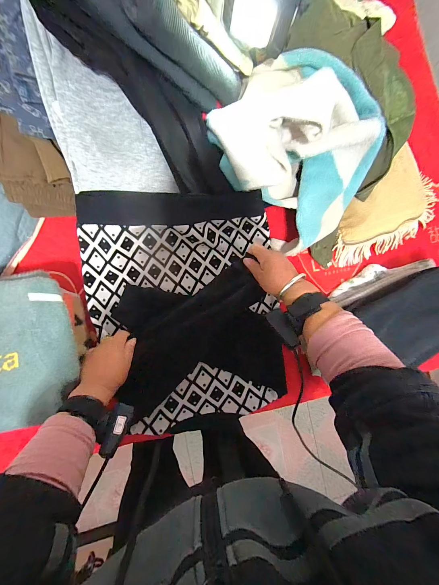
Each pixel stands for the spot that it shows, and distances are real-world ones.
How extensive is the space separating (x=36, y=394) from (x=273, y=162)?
0.560m

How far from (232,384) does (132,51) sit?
608 millimetres

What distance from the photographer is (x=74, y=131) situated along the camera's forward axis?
1.362 ft

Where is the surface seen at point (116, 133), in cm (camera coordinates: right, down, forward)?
(-18.7, -28.9, 44.2)

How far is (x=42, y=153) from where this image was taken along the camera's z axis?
1.422ft

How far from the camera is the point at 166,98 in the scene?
407 millimetres

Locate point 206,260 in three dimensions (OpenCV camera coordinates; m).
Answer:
(-0.030, -0.074, 0.555)

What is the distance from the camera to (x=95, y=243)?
0.477 metres

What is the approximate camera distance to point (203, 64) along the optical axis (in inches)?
15.40

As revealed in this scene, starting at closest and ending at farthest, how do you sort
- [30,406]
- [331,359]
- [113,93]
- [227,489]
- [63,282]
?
[227,489] < [331,359] < [30,406] < [113,93] < [63,282]

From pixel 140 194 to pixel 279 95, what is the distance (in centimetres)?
31.4

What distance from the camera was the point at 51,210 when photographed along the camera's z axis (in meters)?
0.484

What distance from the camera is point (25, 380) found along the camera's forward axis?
0.385 metres

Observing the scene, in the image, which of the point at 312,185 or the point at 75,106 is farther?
the point at 312,185

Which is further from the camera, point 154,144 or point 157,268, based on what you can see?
point 157,268

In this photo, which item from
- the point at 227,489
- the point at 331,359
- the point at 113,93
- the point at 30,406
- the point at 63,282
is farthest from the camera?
the point at 63,282

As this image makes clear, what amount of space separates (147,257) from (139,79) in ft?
0.959

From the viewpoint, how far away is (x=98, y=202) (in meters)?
0.460

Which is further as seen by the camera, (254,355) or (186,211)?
(254,355)

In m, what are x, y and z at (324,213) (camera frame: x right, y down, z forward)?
(0.228, -0.173, 0.531)

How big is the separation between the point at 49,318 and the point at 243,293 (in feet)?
1.222

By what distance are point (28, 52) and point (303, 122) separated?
1.477 feet

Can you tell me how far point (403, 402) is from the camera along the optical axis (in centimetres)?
24.8
